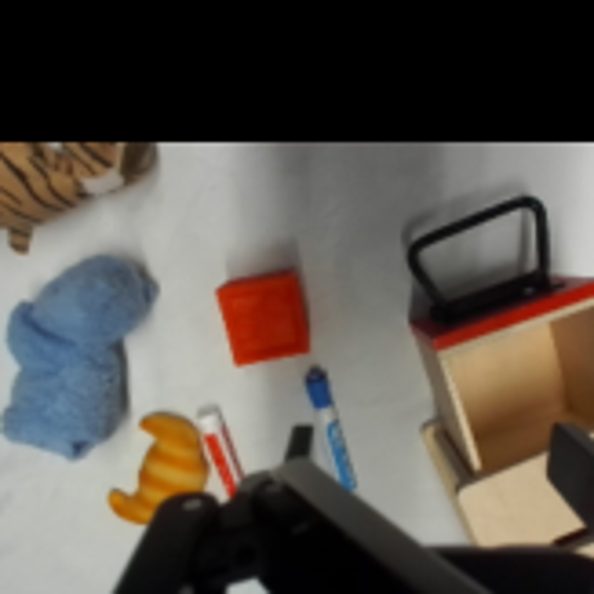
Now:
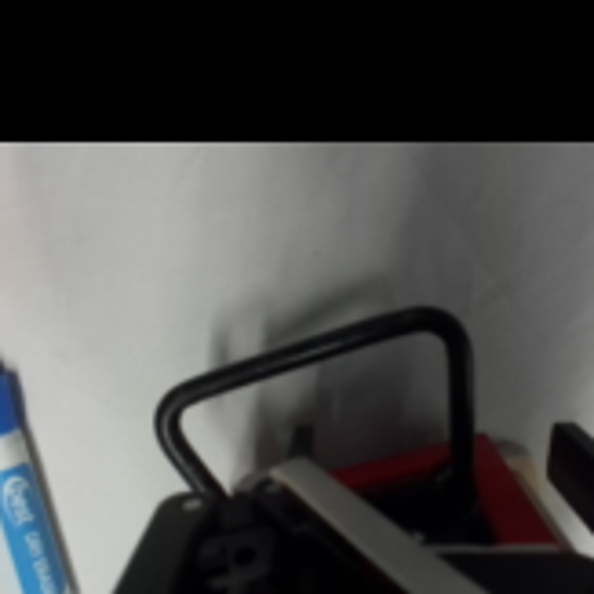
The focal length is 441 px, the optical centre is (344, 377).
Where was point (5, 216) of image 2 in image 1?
[321, 304]
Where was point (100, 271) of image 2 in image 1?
[364, 320]
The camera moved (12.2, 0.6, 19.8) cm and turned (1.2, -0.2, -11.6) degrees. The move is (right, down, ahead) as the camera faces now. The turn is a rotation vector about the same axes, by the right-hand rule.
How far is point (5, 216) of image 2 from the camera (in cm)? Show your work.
Same point in image 1: (321, 304)
Lens distortion: small
Corrected for the turn = (321, 304) rotated by (-1.2, 0.2, 11.6) degrees = (337, 310)
Disparity in x = 337 − 5 = 332 px
Pixels from centre = 337 − 344 = -7 px
Depth = (focal length × move right − pixels from centre × move ahead) ÷ disparity = (441 × 12.2 − (-7) × 19.8) ÷ 332 = (5380.2 − (-138.6)) ÷ 332 = 5518.8 ÷ 332 = 16.6 cm
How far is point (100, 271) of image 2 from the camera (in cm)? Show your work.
Same point in image 1: (364, 320)
Lens distortion: small
Corrected for the turn = (364, 320) rotated by (-1.2, 0.2, 11.6) degrees = (376, 335)
Disparity in x = 376 − 100 = 276 px
Pixels from centre = 376 − 344 = 32 px
Depth = (focal length × move right − pixels from centre × move ahead) ÷ disparity = (441 × 12.2 − 32 × 19.8) ÷ 276 = (5380.2 − 633.6) ÷ 276 = 4746.6 ÷ 276 = 17.2 cm
